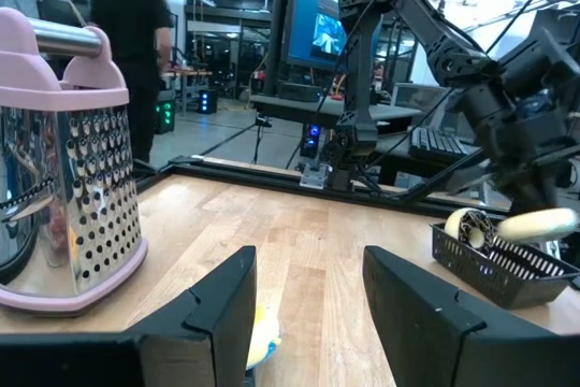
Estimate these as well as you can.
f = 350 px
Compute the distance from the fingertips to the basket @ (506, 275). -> 41.6cm.
